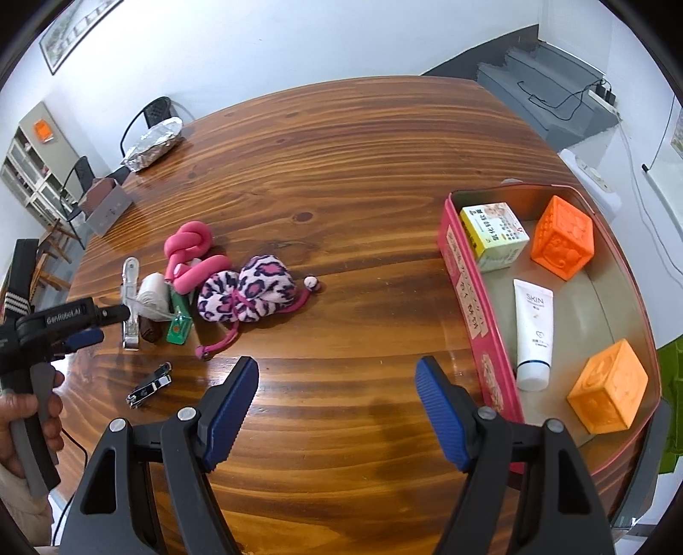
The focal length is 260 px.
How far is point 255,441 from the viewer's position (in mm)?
179

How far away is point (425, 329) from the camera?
20.2cm

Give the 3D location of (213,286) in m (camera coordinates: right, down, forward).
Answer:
(-0.105, -0.005, 0.208)

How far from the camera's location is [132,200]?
1.353 ft

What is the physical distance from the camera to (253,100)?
0.533m

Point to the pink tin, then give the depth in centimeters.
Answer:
(463, 290), 18.8 centimeters

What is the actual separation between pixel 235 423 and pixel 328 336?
133 millimetres

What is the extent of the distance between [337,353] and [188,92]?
85.52 inches

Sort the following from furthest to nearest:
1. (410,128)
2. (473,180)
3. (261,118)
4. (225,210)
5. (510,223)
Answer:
(261,118), (410,128), (225,210), (473,180), (510,223)

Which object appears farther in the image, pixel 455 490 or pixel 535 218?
pixel 535 218

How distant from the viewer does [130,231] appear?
1.162 ft

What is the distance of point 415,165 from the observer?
298 mm

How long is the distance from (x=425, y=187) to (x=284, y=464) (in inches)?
12.29

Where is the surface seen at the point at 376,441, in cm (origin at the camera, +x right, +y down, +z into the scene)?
(2.9, 11.0, 16.8)

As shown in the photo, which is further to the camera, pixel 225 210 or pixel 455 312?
pixel 225 210

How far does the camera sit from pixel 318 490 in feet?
0.509

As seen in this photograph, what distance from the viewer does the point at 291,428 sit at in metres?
0.181

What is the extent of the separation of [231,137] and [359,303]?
1.462 feet
